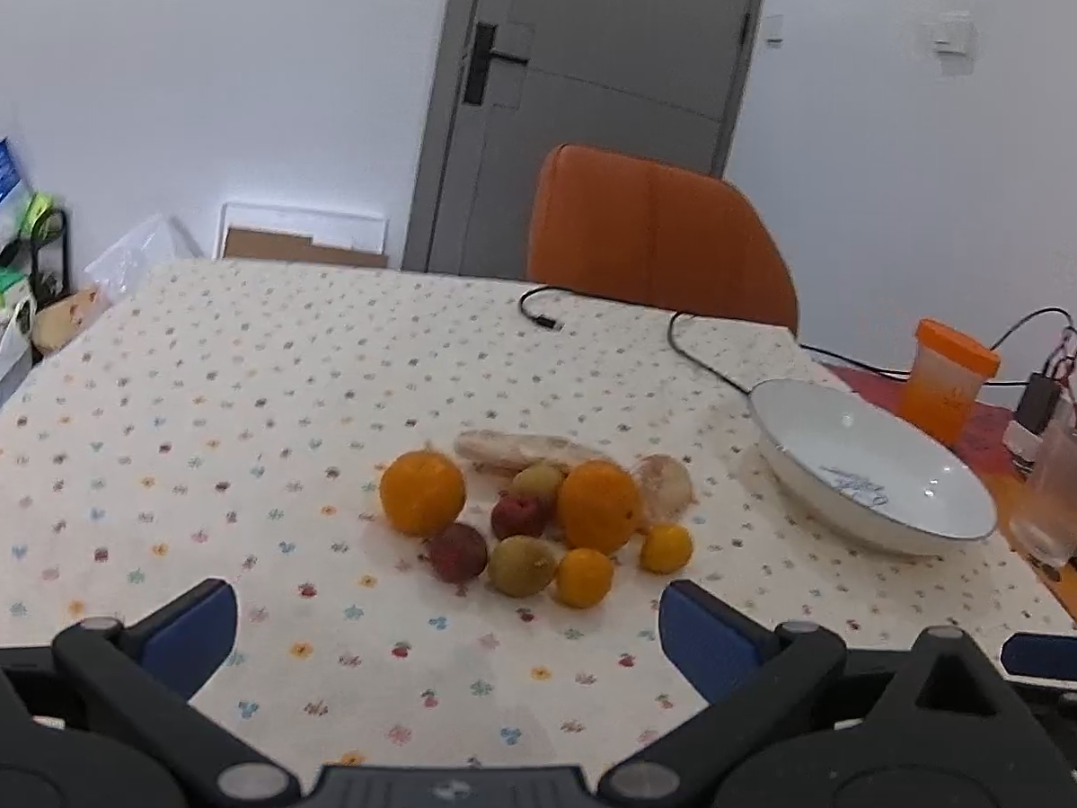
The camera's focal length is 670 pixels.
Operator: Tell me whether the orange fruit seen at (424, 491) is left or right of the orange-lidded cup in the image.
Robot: left
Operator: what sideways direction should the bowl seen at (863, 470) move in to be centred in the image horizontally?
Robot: left
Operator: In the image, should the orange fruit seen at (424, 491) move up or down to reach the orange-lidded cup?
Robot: up
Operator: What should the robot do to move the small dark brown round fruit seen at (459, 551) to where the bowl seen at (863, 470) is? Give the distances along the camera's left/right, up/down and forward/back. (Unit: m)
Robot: 0.309 right, 0.018 up, 0.166 forward
